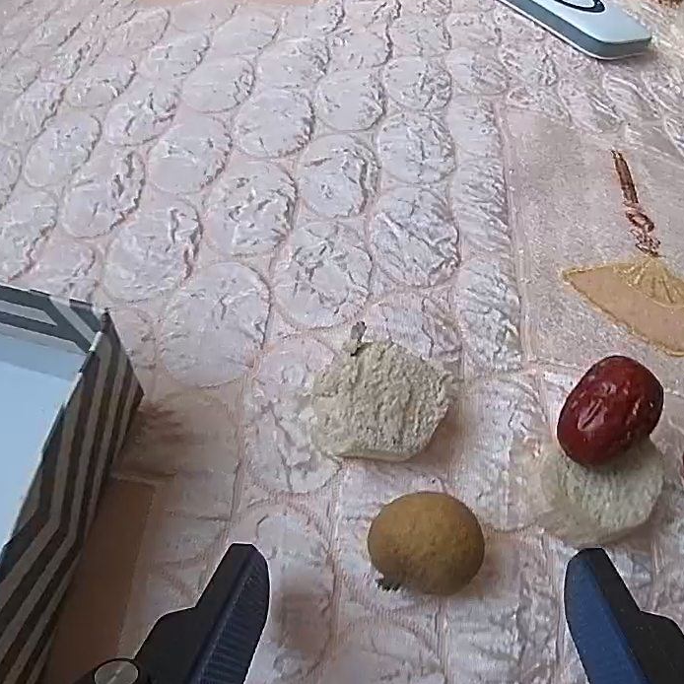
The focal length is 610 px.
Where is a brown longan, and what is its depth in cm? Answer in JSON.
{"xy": [424, 542], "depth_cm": 12.4}
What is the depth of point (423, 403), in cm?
14.5
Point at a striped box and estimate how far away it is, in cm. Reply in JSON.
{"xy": [69, 453], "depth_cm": 10.8}
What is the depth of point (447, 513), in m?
0.127
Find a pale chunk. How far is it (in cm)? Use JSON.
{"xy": [379, 404], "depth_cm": 14.2}
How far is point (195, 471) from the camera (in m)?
0.140
